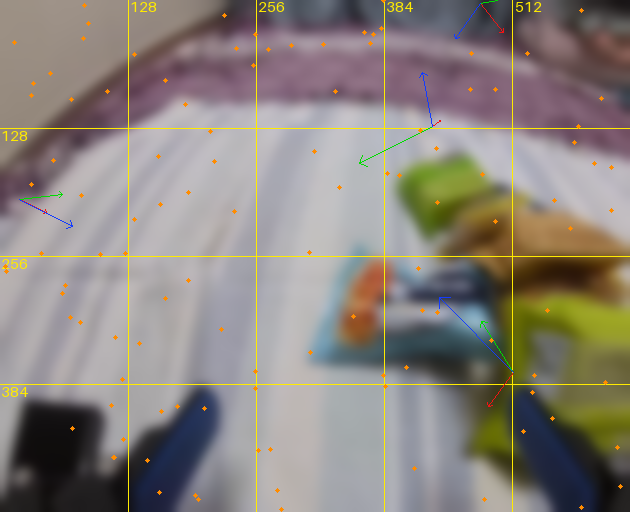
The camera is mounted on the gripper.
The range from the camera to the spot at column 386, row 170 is 34.1 cm.
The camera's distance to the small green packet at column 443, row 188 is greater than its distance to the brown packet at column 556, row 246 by 8.9 cm.
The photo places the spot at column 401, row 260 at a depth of 24.6 cm.
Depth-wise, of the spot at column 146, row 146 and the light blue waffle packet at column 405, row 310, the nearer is the light blue waffle packet at column 405, row 310.
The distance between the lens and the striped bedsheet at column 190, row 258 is 25.6 cm.
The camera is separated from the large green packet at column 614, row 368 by 10.8 cm.
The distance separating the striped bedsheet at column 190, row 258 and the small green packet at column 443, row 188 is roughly 19.6 cm.
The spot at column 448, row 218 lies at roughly 25.7 cm from the camera.
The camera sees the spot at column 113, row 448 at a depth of 15.9 cm.
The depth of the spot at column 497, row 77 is 81.2 cm.
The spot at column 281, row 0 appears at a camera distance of 112.4 cm.
